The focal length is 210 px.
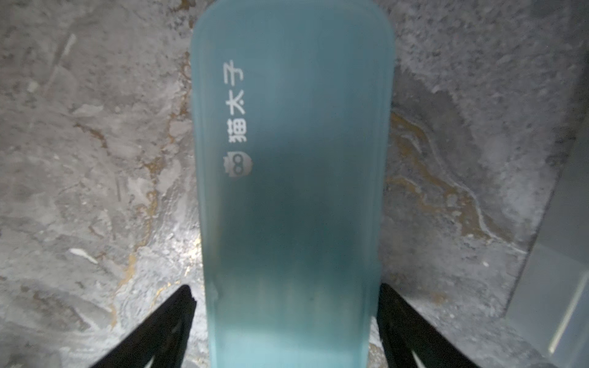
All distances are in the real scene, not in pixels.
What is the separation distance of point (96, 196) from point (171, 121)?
0.053 m

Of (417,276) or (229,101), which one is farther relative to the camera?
(417,276)

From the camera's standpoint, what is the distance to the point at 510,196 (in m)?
0.098

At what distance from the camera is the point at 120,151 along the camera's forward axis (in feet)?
0.324

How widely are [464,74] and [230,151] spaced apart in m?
0.106

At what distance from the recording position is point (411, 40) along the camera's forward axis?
88mm

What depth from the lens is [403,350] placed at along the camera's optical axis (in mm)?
80

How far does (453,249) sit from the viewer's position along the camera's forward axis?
103 mm

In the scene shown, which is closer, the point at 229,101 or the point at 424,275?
the point at 229,101

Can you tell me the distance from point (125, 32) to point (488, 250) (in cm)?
19.6

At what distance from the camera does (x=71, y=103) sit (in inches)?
3.75

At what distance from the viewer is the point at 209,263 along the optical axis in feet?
0.302

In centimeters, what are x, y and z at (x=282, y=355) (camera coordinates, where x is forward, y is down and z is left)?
(9.7, 7.6, 0.2)

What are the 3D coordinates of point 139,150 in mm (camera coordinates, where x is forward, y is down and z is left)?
(99, -14, 70)

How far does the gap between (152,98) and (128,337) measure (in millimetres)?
88

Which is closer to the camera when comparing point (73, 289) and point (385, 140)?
point (385, 140)

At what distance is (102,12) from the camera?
89mm

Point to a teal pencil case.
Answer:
[293,159]
